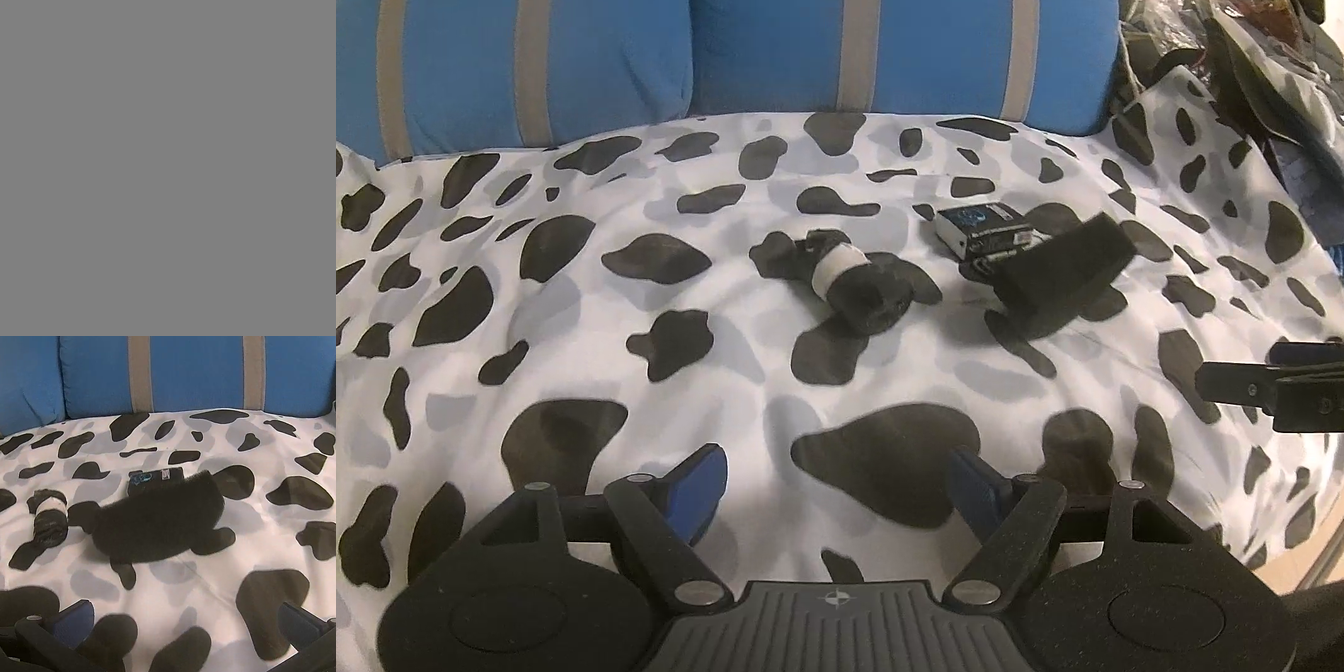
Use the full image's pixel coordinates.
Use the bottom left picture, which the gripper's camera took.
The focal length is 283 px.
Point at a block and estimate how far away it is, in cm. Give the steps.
Position in the image: (159, 526)
Endpoints: (97, 548), (221, 495)
Span in the image = √((221 - 97)² + (548 - 495)²) = 135 px
Actual span ≈ 13.1 cm
Depth = focal length · actual span / span in the image = 283 · 13.1 / 135 = 27.5 cm
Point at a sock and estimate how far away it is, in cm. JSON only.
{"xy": [50, 518], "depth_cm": 30.1}
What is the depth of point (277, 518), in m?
0.32
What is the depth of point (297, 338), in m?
0.41
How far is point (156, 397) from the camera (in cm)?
50.4
